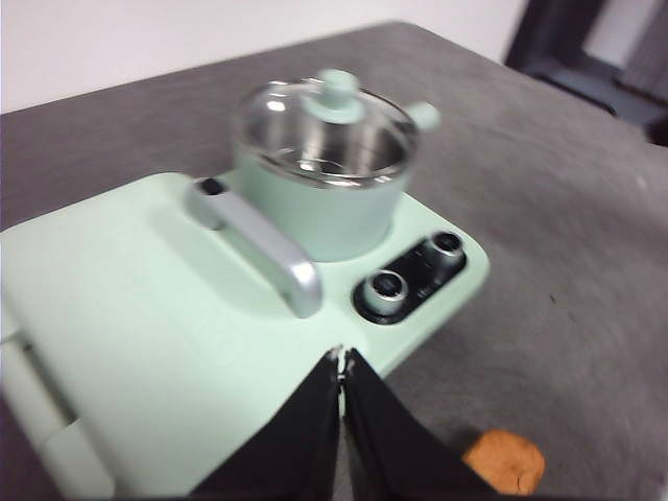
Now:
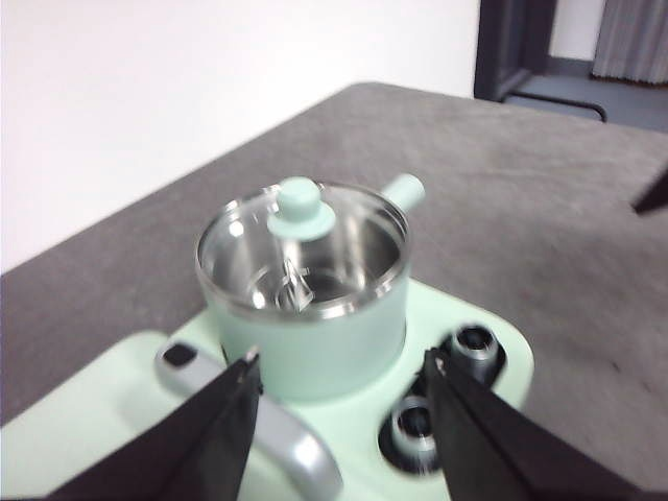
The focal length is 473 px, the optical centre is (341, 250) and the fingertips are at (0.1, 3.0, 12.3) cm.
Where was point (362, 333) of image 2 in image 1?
[359, 209]
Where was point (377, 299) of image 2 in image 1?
[377, 184]
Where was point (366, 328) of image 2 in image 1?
[363, 206]
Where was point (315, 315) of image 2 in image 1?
[326, 182]
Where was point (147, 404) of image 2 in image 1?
[172, 223]
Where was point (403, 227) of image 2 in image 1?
[413, 141]
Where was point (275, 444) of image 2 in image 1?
[278, 258]
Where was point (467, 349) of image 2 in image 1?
[438, 248]
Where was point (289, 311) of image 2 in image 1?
[306, 175]
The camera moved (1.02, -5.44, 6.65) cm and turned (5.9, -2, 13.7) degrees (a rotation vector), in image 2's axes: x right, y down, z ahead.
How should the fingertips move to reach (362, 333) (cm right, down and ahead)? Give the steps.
Match in image 1: (359, 209)
Lens distortion: small
Corrected for the turn = (359, 209) rotated by (-5.9, 2, -13.7) degrees = (371, 252)
Disparity in y = 252 - 333 = -81 px
Pixels from centre = 252 - 250 = 2 px
Depth = (focal length * move down - pixels from centre * move ahead) / disparity = (473 * (-5.44) - 2 * 6.65) / (-81) = (-2573.12 - 13.3) / (-81) = -2586.42 / (-81) = 31.9 cm
Right of the camera = (x - centre x) * depth / focal length = (362 - 341) * 31.9 / 473 = 1.4 cm
Down from the camera = (y - centre y) * depth / focal length = (333 - 250) * 31.9 / 473 = 5.6 cm
Offset = (right, down, depth) - fingertips = (1.4, 5.6, 31.9) - (0.1, 3.0, 12.3) = (1.3, 2.6, 19.6) cm
Between the fingers? no
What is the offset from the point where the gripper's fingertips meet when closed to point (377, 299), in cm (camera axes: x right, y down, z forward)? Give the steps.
Match in image 1: (377, 184)
Lens distortion: small
Corrected for the turn = (377, 184) rotated by (-5.9, 2, -13.7) degrees = (382, 224)
Disparity in y = 224 - 299 = -75 px
Pixels from centre = 224 - 250 = -26 px
Depth = (focal length * move down - pixels from centre * move ahead) / disparity = (473 * (-5.44) - (-26) * 6.65) / (-75) = (-2573.12 - (-172.9)) / (-75) = -2400.22 / (-75) = 32.0 cm
Right of the camera = (x - centre x) * depth / focal length = (377 - 341) * 32.0 / 473 = 2.4 cm
Down from the camera = (y - centre y) * depth / focal length = (299 - 250) * 32.0 / 473 = 3.3 cm
Offset = (right, down, depth) - fingertips = (2.4, 3.3, 32.0) - (0.1, 3.0, 12.3) = (2.3, 0.3, 19.7) cm
Between the fingers? no
